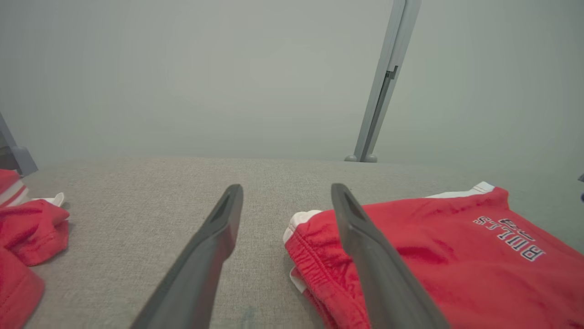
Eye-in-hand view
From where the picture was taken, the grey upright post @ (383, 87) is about 0.620 m away.
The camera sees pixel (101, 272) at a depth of 0.171 m.
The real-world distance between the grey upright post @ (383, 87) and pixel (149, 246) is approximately 0.646 m.
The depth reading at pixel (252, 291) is 0.168 m.
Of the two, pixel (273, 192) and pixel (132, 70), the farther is pixel (132, 70).
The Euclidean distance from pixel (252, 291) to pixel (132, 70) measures 0.598 m.
